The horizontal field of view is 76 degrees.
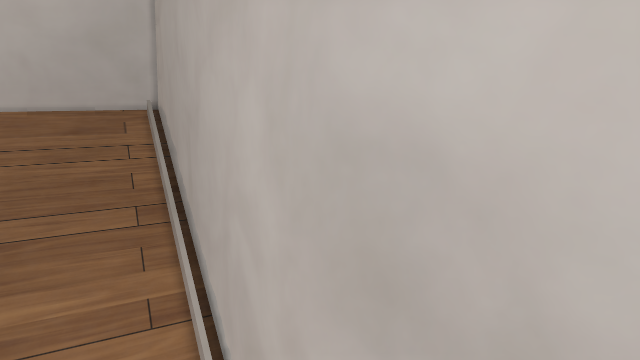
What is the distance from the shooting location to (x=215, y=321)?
1411 mm

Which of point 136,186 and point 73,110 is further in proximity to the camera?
point 73,110

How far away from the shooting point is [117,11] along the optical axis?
7.122 ft

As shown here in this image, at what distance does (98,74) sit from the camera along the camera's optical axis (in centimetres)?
231.5

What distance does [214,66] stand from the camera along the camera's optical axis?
3.529ft

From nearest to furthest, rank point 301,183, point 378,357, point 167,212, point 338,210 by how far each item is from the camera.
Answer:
point 378,357 < point 338,210 < point 301,183 < point 167,212

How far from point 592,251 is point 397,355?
0.252 m

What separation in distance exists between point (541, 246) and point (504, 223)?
0.031 meters

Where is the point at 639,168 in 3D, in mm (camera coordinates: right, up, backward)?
(167, 6, -215)

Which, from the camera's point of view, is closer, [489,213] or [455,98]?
[489,213]

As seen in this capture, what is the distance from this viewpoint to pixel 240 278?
1.029 m

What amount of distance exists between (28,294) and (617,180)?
5.512ft

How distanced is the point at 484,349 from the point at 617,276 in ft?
0.420

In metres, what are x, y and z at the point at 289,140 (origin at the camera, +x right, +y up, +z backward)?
(-0.048, 0.063, -0.651)

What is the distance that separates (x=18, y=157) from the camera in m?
1.950

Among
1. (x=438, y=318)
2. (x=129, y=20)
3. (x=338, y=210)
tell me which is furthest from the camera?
(x=129, y=20)

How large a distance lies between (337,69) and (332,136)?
3.24 inches

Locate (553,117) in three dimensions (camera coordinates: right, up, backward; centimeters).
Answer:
(14.5, 3.9, -25.5)

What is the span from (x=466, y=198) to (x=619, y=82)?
13.3cm

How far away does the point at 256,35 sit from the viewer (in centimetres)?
74.9

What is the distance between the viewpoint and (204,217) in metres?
1.421

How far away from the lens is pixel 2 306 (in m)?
1.336

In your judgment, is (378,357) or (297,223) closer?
(378,357)
